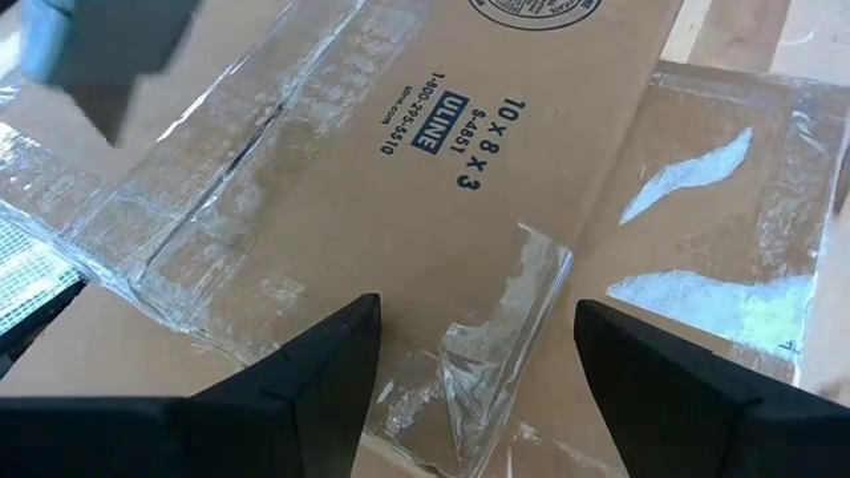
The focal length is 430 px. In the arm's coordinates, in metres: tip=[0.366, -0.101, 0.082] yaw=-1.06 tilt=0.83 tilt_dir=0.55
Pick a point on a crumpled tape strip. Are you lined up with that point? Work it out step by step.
Crumpled tape strip: pixel (511, 306)
Spot straight below the gripper: (468, 319)
Offset right in the picture: about 0.012 m
Offset up in the picture: about 0.003 m
Picture right, in the arm's axes = (cos(yaw), sin(yaw)) = (cos(-1.06), sin(-1.06)) = (0.489, -0.872)
Picture up, in the arm's axes = (-sin(yaw), cos(yaw)) = (0.872, 0.489)
Move = offset right * picture right + offset up * picture up = 0.012 * (0.489, -0.872) + 0.003 * (0.872, 0.489) = (0.008, -0.009) m
Target = tip + move = (0.366, -0.101) + (0.008, -0.009) = (0.374, -0.110) m
Distance to move = sqrt(0.008^2 + (-0.009)^2) = 0.012 m
Lined up (within 0.02 m)? 0.012 < 0.02, so yes
